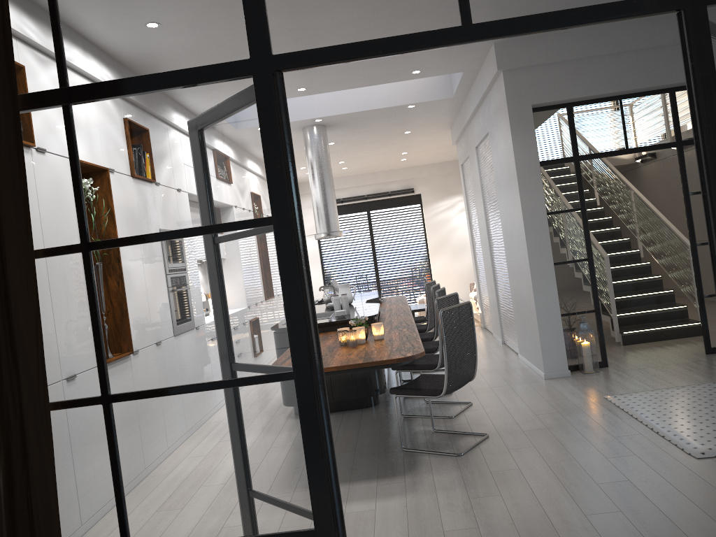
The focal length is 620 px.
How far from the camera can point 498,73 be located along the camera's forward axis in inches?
245

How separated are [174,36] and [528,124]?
4.69m

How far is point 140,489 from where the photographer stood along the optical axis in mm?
2067

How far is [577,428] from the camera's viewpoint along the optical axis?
449 cm

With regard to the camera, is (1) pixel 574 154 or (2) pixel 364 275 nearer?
(1) pixel 574 154

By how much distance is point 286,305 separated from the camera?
2.03 metres

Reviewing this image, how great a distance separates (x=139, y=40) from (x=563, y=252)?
513 centimetres

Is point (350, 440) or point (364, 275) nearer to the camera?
point (350, 440)

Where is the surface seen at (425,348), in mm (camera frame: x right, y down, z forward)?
(666, 950, 6118)

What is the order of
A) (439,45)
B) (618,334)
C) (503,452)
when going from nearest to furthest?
(439,45) < (503,452) < (618,334)

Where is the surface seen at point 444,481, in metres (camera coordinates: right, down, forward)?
(0.54, 1.42, 3.84)

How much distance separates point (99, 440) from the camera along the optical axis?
2.07 m

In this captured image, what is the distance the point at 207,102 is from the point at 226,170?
234 mm

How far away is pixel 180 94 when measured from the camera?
206 cm

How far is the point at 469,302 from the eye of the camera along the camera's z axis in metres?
4.58

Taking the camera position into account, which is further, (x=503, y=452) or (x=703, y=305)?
(x=703, y=305)

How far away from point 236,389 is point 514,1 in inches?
61.3

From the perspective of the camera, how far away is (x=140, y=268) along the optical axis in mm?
2065

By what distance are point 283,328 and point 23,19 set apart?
136cm

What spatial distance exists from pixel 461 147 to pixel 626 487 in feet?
23.3

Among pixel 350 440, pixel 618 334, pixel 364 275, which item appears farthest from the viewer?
pixel 364 275

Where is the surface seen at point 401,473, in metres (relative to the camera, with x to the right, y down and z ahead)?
(0.28, 1.46, 4.08)

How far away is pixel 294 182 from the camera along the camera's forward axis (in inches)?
79.7
